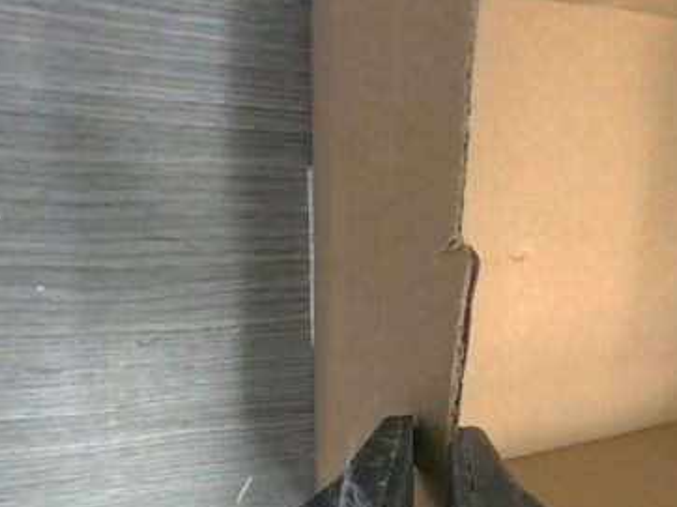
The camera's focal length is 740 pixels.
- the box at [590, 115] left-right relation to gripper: Right
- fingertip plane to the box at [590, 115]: 0.161 m
